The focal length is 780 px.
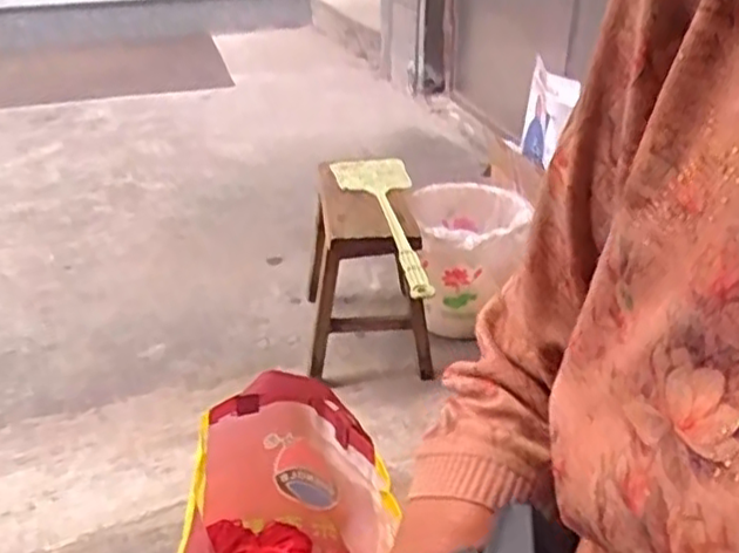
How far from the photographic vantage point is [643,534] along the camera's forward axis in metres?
0.24

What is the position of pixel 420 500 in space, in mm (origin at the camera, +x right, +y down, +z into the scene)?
(24, 104, 359)

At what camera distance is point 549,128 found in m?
1.35

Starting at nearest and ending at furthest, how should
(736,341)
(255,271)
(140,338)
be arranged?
(736,341)
(140,338)
(255,271)

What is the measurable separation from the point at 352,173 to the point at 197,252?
0.48 meters

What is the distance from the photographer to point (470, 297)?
4.404 feet

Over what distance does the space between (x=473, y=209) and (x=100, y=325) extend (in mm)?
722

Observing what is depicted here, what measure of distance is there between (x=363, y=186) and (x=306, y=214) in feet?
1.76

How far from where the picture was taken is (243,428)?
0.81 meters

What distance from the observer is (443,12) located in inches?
86.49

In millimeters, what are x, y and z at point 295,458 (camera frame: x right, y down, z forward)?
(-82, 200, 852)

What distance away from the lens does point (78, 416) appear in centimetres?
125.0

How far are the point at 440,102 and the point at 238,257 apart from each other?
94.6 centimetres

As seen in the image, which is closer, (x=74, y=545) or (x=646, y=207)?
(x=646, y=207)

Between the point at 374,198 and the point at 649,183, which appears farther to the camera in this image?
the point at 374,198

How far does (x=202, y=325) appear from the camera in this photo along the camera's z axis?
1.42 m

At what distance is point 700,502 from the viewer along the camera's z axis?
22.1cm

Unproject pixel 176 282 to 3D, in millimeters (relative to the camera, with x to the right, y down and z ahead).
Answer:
(-372, 12, 1495)

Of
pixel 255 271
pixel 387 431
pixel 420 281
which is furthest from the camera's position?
pixel 255 271

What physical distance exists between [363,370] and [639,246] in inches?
43.12

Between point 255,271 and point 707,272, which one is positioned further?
point 255,271

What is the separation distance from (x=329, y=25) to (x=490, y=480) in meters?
2.46

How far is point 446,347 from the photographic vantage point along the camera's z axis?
1348 mm
